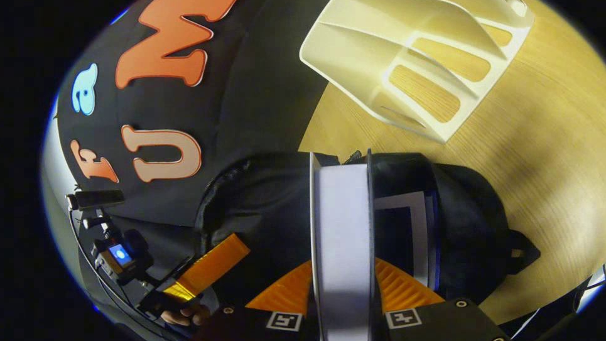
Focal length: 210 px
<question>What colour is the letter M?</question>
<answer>The letter M is orange.</answer>
<question>Say the depth of pixel [476, 297]. Use cm.</question>
<answer>12</answer>
<question>closest to cam between pixel [448, 130] and the spot located at [341, 248]?</question>
<answer>spot located at [341, 248]</answer>
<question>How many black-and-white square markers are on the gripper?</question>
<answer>Two.</answer>
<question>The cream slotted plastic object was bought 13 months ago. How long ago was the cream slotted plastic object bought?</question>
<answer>13 months ago.</answer>
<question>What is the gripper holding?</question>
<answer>It is holding a white, block-like object with a long flat edge.</answer>
